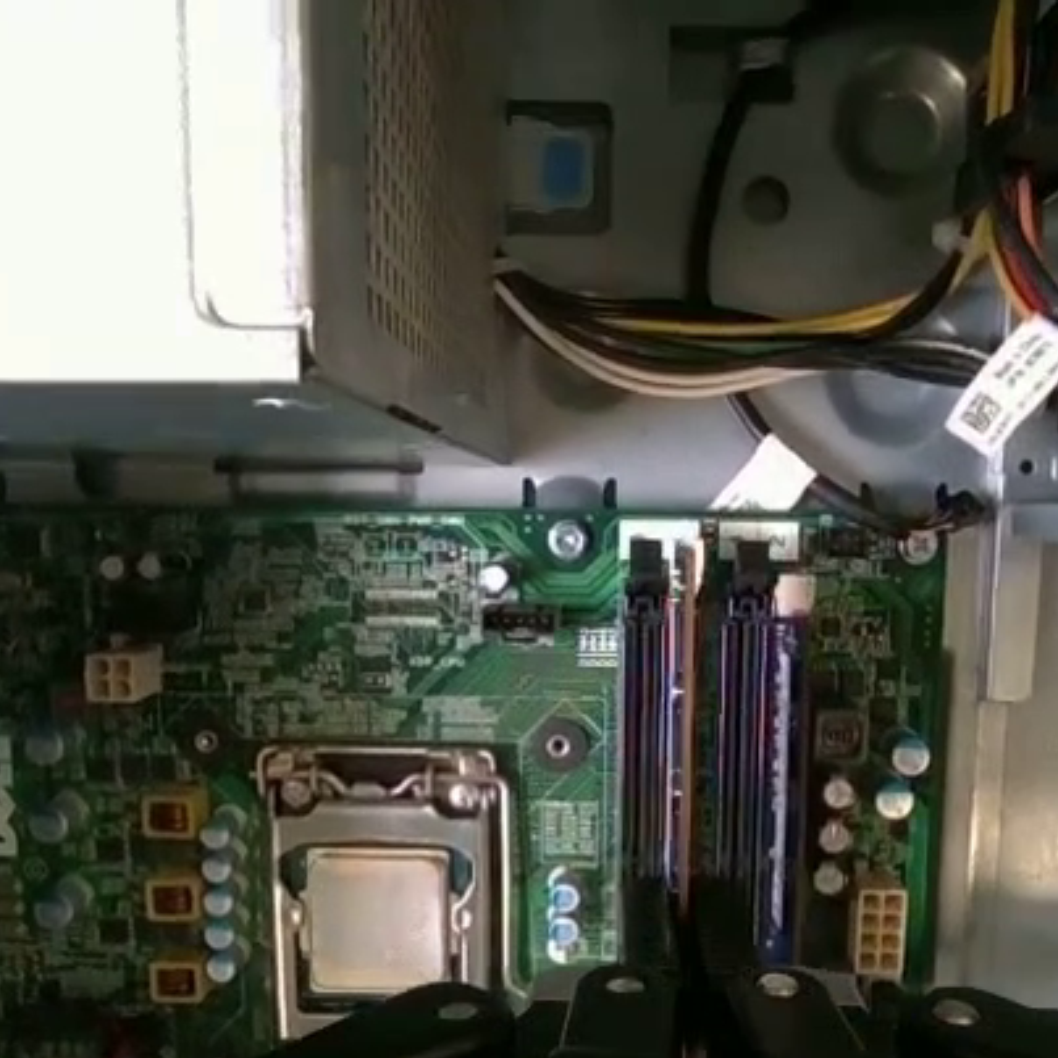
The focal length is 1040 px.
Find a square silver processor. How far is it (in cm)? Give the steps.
Location: (376, 904)
Edges: (305, 921), (450, 921)
Apparent size = 450 - 305 = 145 px
Actual size: about 3.1 cm
Depth = focal length * actual size / apparent size = 1040 * 3.1 / 145 = 22.2 cm
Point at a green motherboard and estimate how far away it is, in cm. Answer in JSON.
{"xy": [179, 786], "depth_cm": 22.1}
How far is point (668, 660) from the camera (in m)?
0.205
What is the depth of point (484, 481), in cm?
22.0
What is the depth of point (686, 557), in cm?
19.9
